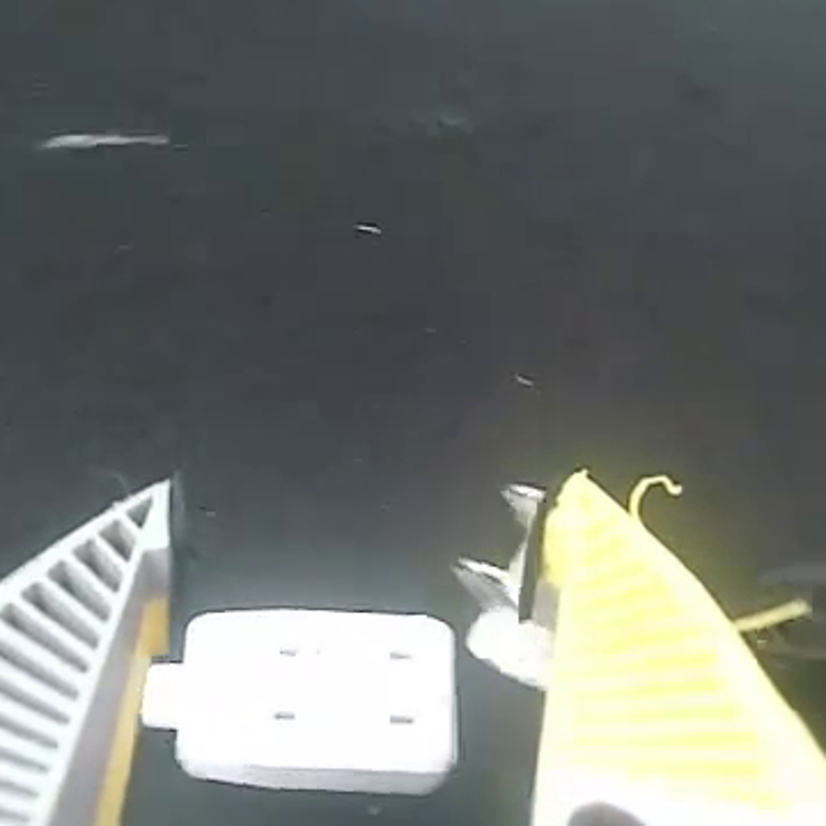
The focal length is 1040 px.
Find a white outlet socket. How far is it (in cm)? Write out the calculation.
Position in the image: (306, 691)
Edge pixels: (297, 789), (303, 608)
Apparent size = sqrt((303 - 297)**2 + (789 - 608)**2) = 181 px
Real size ~ 3.2 cm
Depth = focal length * real size / apparent size = 1040 * 3.2 / 181 = 18.4 cm
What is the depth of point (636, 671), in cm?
8.9
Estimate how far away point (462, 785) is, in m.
0.21
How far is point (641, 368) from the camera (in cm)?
28.5
